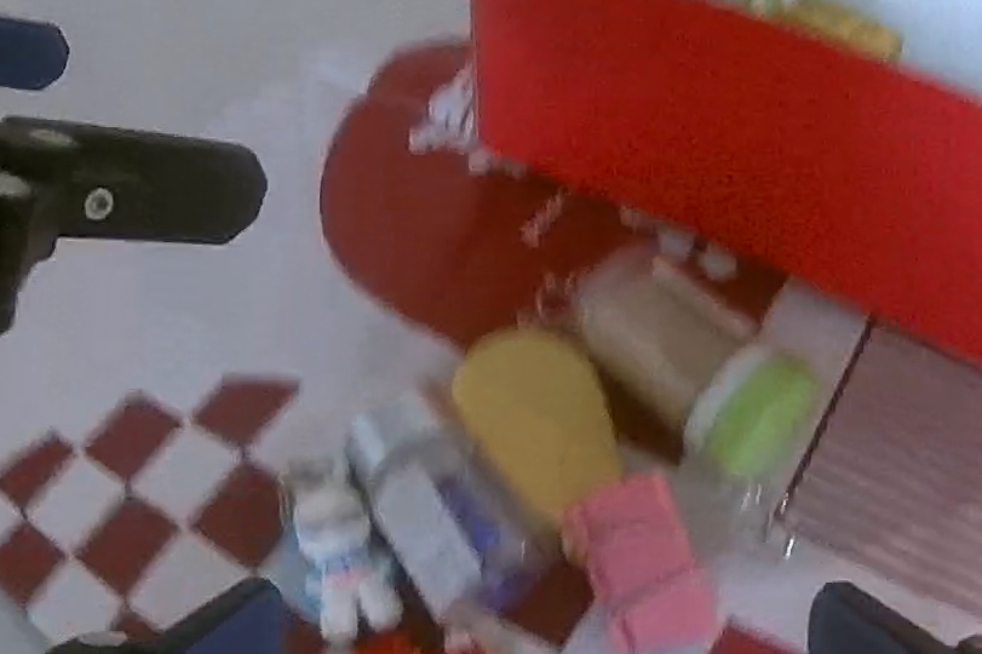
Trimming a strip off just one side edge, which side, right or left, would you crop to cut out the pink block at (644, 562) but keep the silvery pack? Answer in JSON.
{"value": "right"}
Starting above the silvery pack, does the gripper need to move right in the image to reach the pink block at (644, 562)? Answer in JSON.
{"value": "yes"}
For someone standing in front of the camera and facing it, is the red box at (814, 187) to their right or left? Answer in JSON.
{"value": "left"}
